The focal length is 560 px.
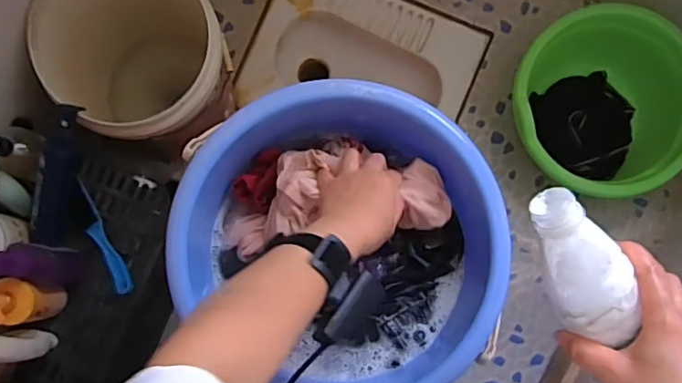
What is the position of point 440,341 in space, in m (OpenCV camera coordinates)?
(0.107, 0.163, 0.589)

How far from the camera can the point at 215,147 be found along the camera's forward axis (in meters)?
0.536

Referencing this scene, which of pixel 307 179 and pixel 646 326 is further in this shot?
pixel 307 179

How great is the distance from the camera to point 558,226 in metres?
0.367

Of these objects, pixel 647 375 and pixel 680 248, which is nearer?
pixel 647 375

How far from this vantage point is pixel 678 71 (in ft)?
3.839

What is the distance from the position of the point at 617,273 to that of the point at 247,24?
111.3cm

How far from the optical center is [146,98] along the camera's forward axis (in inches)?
50.98

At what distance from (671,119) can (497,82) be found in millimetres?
369

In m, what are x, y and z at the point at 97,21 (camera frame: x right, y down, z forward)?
(-0.462, -0.317, 1.101)

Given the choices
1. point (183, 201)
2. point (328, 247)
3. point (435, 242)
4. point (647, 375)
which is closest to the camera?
point (647, 375)

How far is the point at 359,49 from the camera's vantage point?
4.540 ft

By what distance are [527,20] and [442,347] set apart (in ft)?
3.156

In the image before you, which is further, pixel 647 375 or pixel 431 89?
pixel 431 89

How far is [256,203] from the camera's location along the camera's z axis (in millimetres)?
598

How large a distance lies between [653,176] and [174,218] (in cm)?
97.2

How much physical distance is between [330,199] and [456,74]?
0.885 m

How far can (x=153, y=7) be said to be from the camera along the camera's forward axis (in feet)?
4.018

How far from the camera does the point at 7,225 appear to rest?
35.71 inches

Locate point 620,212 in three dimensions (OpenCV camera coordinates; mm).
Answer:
(619, 52, 1239)

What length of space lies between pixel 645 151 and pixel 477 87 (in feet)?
1.291

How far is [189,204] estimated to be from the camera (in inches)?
21.00

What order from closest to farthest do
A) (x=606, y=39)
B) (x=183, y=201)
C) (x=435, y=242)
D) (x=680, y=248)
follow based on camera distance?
1. (x=183, y=201)
2. (x=435, y=242)
3. (x=680, y=248)
4. (x=606, y=39)
